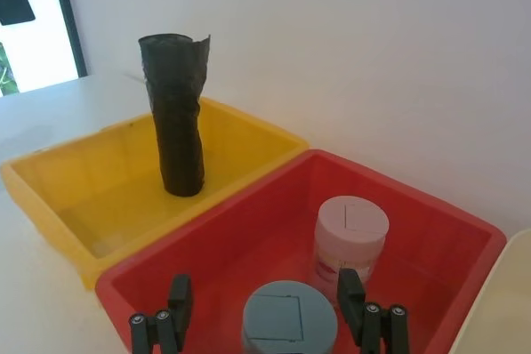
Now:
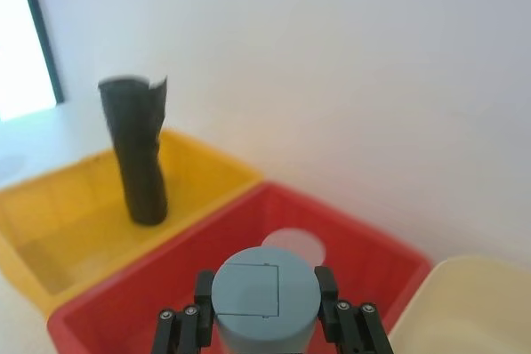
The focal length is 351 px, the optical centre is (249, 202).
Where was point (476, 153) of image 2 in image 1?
[510, 154]
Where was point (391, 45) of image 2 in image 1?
[426, 46]
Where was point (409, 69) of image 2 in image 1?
[444, 70]
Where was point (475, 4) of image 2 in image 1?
[519, 4]
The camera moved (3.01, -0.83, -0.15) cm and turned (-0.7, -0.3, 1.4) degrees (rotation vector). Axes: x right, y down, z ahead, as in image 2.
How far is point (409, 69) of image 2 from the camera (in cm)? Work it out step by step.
Same point in image 1: (444, 70)
Lens distortion: small
Corrected for the turn = (444, 70) rotated by (0.7, 0.3, -1.4) degrees = (444, 60)
Disparity in x = 444 - 409 = 35 px
Pixels from centre = 444 - 249 = 195 px
Depth = (focal length · move right - pixels from centre · move ahead) / disparity = (351 · 3.01 - 195 · (-0.15)) / 35 = (1056.51 - (-29.25)) / 35 = 1085.76 / 35 = 31.0 cm
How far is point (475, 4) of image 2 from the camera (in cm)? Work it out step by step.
Same point in image 1: (519, 4)
Lens distortion: small
Corrected for the turn = (519, 4) rotated by (0.7, 0.3, -1.4) degrees = (519, -9)
Disparity in x = 519 - 475 = 44 px
Pixels from centre = 519 - 249 = 270 px
Depth = (focal length · move right - pixels from centre · move ahead) / disparity = (351 · 3.01 - 270 · (-0.15)) / 44 = (1056.51 - (-40.5)) / 44 = 1097.01 / 44 = 24.9 cm
